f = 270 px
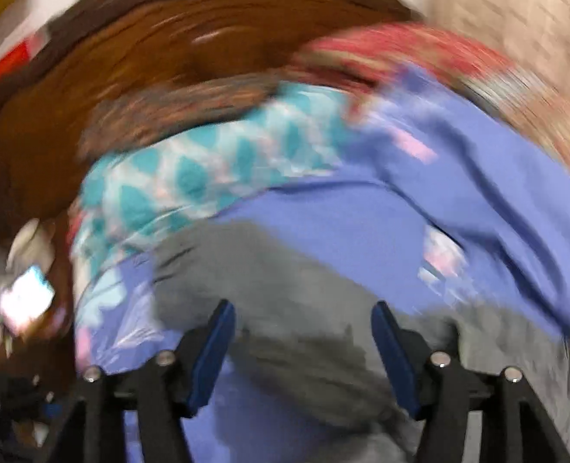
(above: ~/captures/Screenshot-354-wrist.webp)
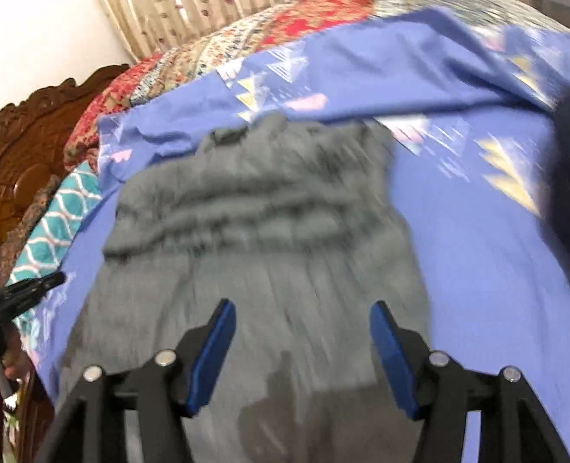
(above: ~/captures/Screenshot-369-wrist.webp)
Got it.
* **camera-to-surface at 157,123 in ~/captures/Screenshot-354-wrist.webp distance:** 427 millimetres
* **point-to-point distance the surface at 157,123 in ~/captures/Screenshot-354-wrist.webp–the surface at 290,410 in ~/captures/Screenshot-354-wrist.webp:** 490 millimetres
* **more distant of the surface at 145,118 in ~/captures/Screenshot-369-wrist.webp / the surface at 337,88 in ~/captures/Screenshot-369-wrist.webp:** the surface at 145,118 in ~/captures/Screenshot-369-wrist.webp
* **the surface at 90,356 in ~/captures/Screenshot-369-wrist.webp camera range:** 270 millimetres
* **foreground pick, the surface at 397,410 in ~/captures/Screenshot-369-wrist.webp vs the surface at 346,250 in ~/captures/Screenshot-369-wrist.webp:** the surface at 397,410 in ~/captures/Screenshot-369-wrist.webp
